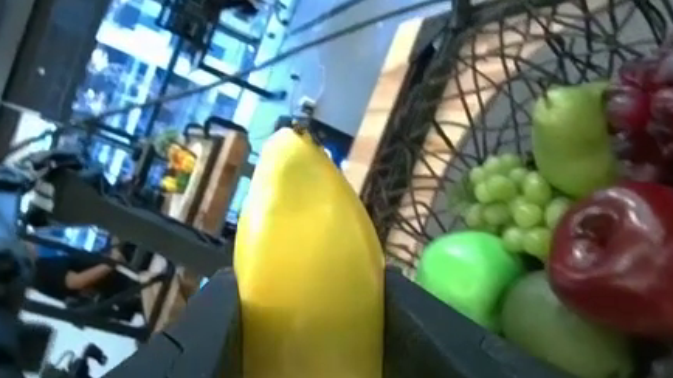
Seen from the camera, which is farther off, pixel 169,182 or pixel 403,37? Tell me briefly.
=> Pixel 169,182 sits farther back.
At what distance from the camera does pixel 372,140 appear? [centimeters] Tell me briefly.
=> I'd say 77.0 cm.
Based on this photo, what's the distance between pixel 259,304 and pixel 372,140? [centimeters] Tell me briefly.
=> ~68.8 cm
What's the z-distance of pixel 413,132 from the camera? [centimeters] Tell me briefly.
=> Depth: 67.5 cm.
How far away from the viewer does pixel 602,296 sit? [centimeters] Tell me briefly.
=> Depth: 27.2 cm.
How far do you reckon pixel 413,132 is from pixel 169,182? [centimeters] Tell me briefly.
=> They're about 194.0 cm apart.
